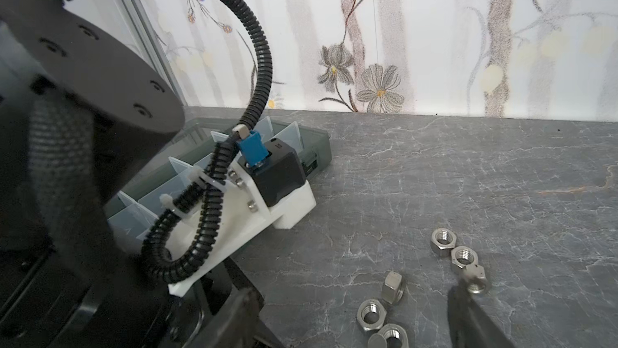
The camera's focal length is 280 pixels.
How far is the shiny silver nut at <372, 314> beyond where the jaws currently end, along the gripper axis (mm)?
97 mm.
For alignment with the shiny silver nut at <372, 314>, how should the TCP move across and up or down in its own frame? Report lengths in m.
Right by 0.023 m / down by 0.145 m.
